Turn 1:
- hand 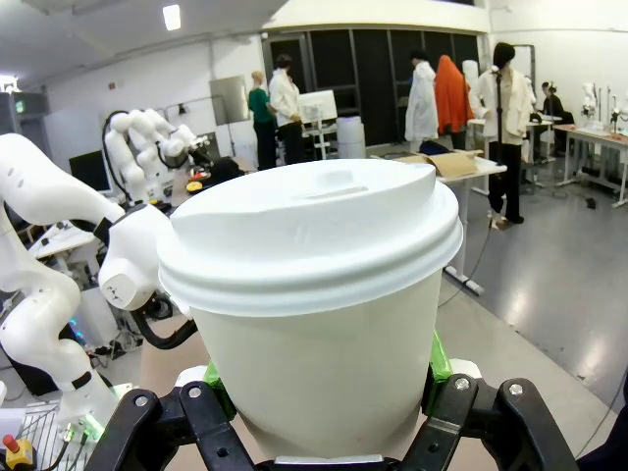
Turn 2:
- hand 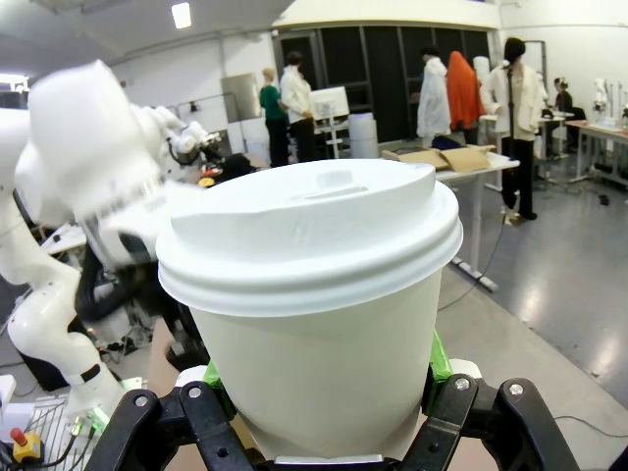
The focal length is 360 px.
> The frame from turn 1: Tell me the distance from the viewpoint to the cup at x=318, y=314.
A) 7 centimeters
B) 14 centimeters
A)
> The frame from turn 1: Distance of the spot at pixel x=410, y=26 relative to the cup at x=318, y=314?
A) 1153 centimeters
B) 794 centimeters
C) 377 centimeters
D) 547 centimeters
B)
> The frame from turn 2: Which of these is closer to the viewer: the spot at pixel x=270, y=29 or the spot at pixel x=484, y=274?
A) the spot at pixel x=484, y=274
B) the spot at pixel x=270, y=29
A)
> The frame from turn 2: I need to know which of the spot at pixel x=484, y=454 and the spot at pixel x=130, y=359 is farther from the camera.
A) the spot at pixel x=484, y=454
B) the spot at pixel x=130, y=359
B)
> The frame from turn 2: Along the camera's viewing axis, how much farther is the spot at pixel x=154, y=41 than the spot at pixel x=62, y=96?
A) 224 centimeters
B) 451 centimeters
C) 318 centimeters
B)
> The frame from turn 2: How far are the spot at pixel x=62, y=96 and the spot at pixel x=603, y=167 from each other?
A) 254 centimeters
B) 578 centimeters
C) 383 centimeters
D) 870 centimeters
B)
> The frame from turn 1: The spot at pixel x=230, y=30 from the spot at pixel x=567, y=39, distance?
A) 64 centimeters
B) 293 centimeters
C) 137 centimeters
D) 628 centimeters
D)
